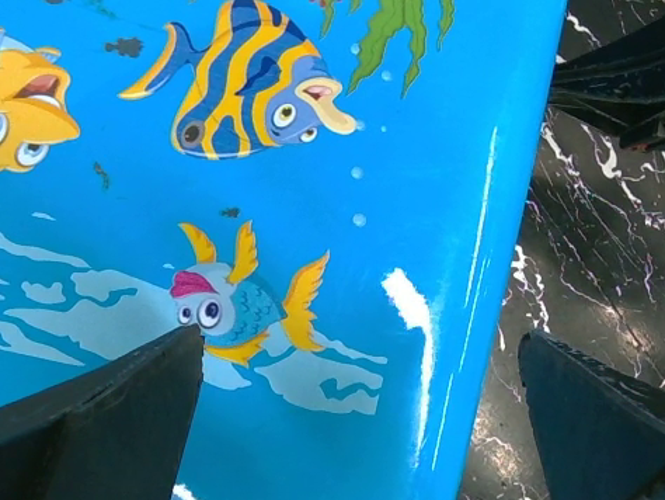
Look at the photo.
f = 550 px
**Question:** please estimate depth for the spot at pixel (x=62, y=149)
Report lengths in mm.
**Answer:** 189 mm.

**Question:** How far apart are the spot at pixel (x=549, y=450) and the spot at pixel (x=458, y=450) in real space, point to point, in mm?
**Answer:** 89 mm.

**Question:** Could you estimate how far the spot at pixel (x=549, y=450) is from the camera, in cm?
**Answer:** 12.2 cm.

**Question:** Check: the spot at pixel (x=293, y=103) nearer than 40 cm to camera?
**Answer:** Yes.

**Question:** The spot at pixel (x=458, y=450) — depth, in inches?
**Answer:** 8.1 in.

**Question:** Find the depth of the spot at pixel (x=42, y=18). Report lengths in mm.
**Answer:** 193 mm.

